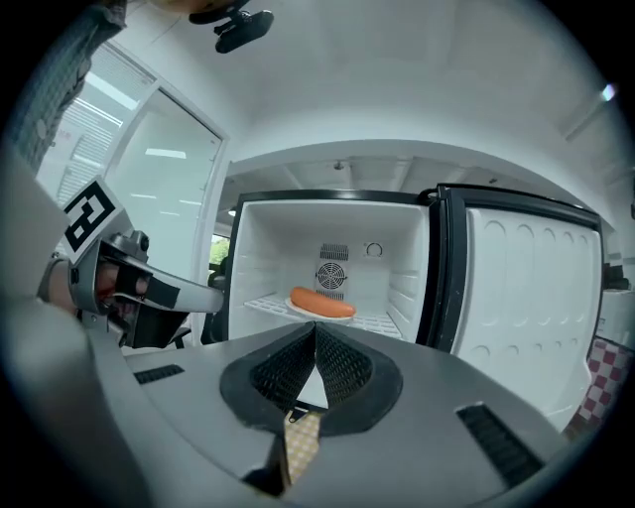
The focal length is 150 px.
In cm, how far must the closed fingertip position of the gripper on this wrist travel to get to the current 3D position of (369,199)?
22.4

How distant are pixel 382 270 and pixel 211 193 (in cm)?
163.2

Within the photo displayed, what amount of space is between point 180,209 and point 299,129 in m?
1.36

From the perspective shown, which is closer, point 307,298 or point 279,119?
point 307,298

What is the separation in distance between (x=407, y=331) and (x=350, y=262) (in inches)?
10.13

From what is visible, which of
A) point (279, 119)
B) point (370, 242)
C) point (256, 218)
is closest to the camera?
point (256, 218)

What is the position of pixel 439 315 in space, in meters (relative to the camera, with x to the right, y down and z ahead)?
(0.163, 0.086, 0.161)

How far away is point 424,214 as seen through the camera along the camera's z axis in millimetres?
221

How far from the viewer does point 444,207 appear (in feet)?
0.57

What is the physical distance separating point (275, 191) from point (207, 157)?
1.61 m

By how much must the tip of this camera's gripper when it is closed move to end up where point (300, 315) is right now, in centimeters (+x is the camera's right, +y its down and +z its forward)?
(-3.2, 8.5, 20.1)

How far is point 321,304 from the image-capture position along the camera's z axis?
0.31 m

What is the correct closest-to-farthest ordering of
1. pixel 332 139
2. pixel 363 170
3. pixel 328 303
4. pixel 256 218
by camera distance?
pixel 328 303 → pixel 256 218 → pixel 332 139 → pixel 363 170

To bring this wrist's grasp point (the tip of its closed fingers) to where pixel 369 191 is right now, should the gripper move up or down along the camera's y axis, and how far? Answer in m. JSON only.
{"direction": "up", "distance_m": 0.159}

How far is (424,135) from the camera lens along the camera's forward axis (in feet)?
2.99

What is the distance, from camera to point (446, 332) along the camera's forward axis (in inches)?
5.76

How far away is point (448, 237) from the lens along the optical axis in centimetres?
16.6

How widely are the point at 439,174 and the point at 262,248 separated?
364.4 centimetres

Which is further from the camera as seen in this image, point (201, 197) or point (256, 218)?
point (201, 197)

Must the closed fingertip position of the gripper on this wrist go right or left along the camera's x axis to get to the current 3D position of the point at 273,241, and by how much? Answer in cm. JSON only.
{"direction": "left", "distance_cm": 12.8}

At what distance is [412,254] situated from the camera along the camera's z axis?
0.825ft

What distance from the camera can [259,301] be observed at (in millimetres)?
369

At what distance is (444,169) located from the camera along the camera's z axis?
7.247 ft

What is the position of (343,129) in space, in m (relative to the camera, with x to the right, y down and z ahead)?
(0.228, -1.080, 1.104)

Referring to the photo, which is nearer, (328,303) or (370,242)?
(328,303)

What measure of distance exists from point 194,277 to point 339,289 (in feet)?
4.78

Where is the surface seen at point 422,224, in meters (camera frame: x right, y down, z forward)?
(0.178, -0.045, 0.224)
